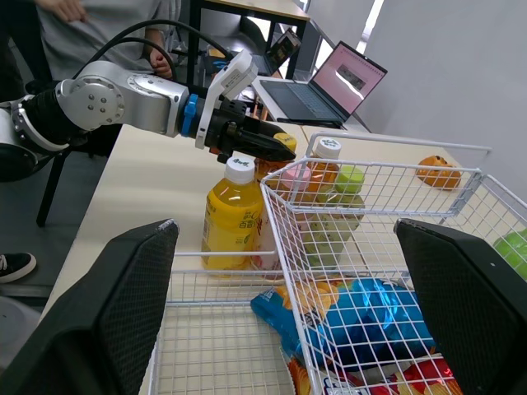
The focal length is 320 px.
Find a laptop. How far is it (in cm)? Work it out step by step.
Pixel: (348, 76)
Edges: (284, 111), (377, 64)
Apparent size = sqrt((377 - 284)^2 + (111 - 64)^2) = 104 px
Physical size ≈ 32.3 cm
Distance = focal length * physical size / apparent size = 320 * 32.3 / 104 = 99.4 cm
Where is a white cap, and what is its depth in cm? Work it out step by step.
Pixel: (240, 168)
Edges: (226, 169), (254, 171)
Apparent size = sqrt((254 - 226)^2 + (171 - 169)^2) = 28 px
Physical size ≈ 2.7 cm
Distance = focal length * physical size / apparent size = 320 * 2.7 / 28 = 30.9 cm
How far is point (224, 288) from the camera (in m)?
0.363
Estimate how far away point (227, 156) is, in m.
0.357
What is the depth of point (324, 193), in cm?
33.3
